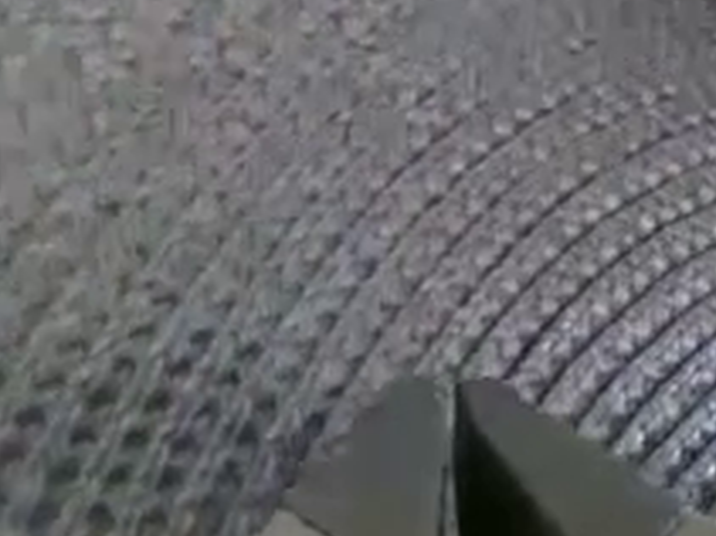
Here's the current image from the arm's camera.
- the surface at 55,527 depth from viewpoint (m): 0.106
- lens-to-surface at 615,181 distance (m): 0.145
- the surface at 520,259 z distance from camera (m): 0.136
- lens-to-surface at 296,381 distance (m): 0.120
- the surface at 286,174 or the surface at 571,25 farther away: surface at 571,25
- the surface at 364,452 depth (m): 0.084
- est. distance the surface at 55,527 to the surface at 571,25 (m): 0.095
